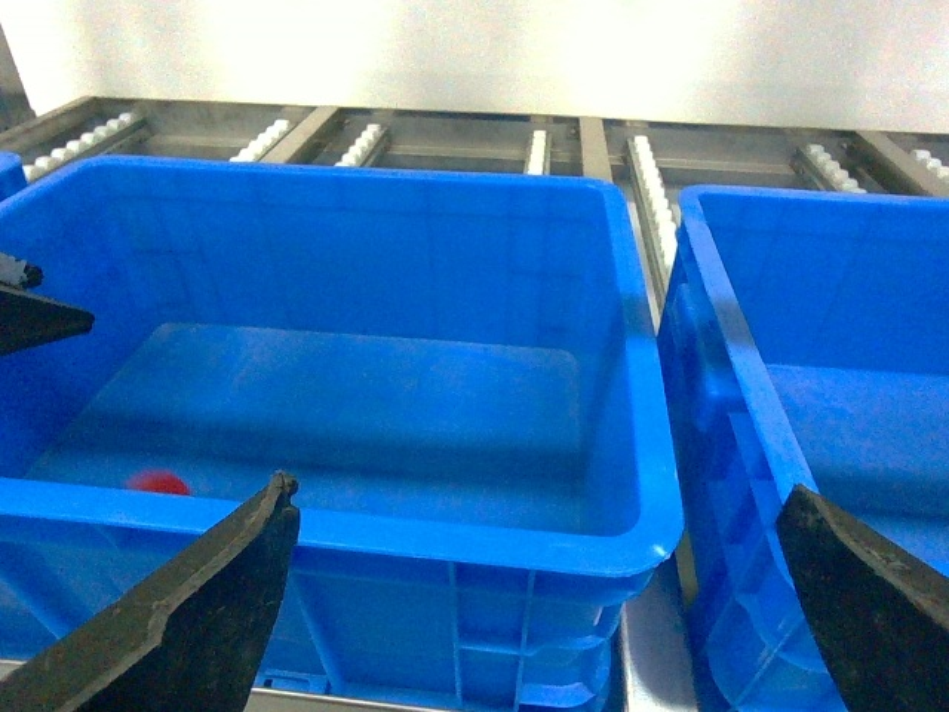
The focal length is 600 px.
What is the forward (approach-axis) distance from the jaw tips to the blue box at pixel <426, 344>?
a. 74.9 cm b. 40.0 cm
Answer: b
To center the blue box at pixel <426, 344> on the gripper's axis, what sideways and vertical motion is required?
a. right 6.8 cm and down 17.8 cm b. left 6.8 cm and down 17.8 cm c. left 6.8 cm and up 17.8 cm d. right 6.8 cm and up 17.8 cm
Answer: b
